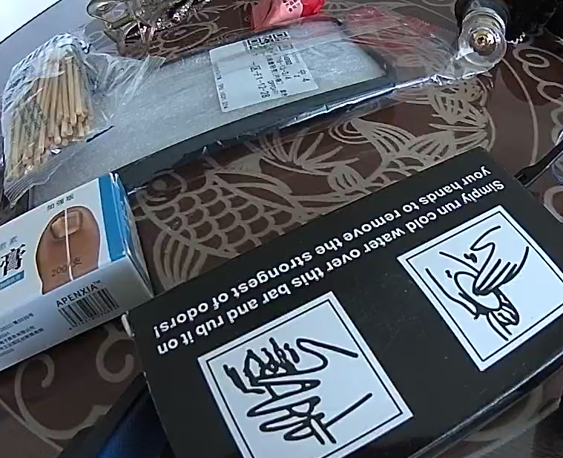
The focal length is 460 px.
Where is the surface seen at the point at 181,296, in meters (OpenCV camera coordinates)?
(-0.023, 0.015, 0.100)

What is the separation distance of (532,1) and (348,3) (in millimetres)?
111

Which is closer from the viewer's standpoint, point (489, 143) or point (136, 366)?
point (136, 366)

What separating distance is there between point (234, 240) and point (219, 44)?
0.116 m

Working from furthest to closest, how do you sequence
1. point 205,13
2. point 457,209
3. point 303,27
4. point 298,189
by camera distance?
point 205,13
point 303,27
point 298,189
point 457,209

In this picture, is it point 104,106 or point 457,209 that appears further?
point 104,106

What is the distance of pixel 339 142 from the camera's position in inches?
6.88

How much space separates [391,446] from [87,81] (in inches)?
7.42

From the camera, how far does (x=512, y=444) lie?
0.097 metres

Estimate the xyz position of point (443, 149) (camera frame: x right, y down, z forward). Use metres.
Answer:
(0.061, -0.031, 0.165)

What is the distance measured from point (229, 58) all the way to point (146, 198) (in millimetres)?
79

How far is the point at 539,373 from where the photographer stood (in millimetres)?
79

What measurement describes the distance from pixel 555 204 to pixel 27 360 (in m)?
0.193

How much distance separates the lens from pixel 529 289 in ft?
0.287

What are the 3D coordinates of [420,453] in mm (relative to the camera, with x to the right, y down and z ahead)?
(24, 41, 73)

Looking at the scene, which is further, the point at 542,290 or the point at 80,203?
the point at 80,203

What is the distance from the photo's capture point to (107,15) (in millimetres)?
234

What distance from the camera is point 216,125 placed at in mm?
172

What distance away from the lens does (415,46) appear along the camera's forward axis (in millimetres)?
187

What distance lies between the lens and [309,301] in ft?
0.309

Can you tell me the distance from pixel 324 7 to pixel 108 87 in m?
0.145

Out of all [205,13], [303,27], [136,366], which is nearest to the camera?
[136,366]

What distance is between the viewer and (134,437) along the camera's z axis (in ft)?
0.305
